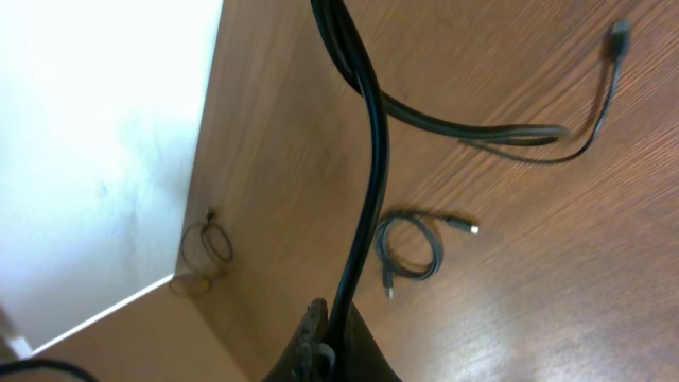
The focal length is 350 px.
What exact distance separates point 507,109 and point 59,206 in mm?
685

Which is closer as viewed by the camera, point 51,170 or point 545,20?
point 545,20

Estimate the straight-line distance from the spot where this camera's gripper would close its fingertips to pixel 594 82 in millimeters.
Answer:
280

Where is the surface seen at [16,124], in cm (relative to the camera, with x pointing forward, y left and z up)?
(44.2, 41.4, 8.6)

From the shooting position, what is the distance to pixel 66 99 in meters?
0.459

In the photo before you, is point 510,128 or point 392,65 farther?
point 392,65

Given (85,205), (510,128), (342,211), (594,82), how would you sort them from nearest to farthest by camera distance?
(594,82), (510,128), (342,211), (85,205)

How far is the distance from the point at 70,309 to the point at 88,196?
40.1 centimetres

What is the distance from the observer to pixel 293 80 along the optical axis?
455 millimetres

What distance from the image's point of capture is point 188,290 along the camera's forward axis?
1.012 metres

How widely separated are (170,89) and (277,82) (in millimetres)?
203

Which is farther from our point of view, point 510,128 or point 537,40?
point 510,128

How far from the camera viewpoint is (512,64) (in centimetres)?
28.8

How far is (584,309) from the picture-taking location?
320 mm

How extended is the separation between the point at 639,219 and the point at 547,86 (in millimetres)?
127

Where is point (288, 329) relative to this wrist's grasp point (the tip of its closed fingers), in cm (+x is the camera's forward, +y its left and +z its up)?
(61.4, 10.0, -25.1)

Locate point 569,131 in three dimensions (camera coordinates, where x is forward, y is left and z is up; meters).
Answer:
(0.279, -0.190, 0.049)

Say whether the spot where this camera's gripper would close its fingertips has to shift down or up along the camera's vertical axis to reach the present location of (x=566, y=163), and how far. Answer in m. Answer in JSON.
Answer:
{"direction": "up", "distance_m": 0.058}

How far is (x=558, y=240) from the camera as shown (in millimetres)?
313

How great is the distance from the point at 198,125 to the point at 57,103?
224mm

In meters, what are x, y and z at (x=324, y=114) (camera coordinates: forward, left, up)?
(0.441, 0.016, 0.098)

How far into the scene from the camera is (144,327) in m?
0.944

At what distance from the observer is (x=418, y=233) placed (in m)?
0.411

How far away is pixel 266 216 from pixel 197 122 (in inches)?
8.82

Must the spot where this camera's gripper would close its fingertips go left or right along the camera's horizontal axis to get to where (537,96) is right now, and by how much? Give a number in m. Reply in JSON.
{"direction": "right", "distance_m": 0.168}

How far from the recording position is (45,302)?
0.738m

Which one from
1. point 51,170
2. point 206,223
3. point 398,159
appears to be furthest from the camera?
point 206,223
